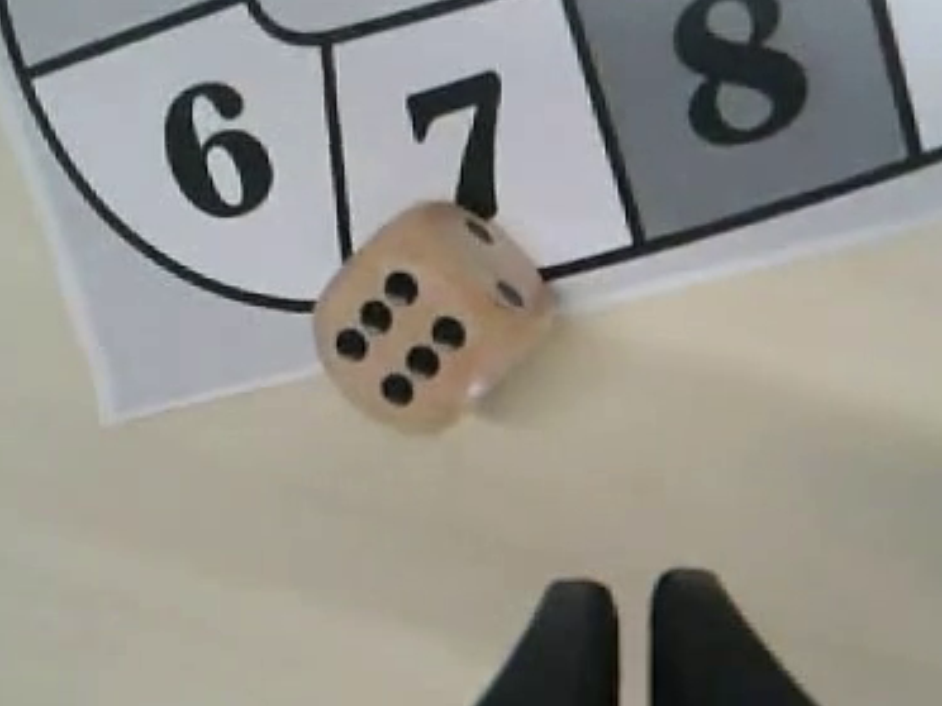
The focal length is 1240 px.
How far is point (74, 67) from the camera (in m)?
0.23
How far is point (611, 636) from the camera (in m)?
0.10
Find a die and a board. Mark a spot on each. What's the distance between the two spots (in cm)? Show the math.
Die: pixel (441, 302), depth ≈ 18.7 cm
Board: pixel (695, 49), depth ≈ 19.6 cm
Offset in the image plane ≈ 5.6 cm
Depth offset = 19.6 - 18.7 = 0.9 cm
Total distance = √(offset in the image plane² + depth offset²) = √(5.6² + 0.9²) = 5.7 cm
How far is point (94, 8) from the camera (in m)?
0.22
